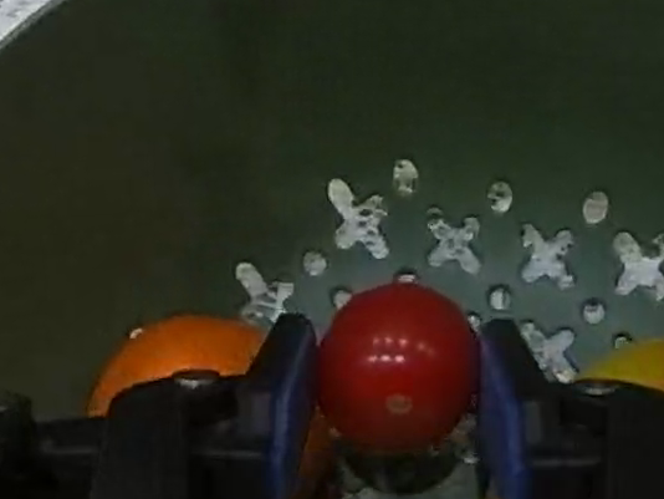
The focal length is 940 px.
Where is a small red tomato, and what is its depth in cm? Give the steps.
Position in the image: (396, 363)
Opposite edges: (397, 283), (397, 452)
Apparent size = 452 - 283 = 169 px
True size ~ 2.7 cm
Distance from the camera = focal length * true size / apparent size = 940 * 2.7 / 169 = 15.0 cm
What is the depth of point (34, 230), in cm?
16.0
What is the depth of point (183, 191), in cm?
18.3
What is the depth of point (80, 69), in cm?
15.3
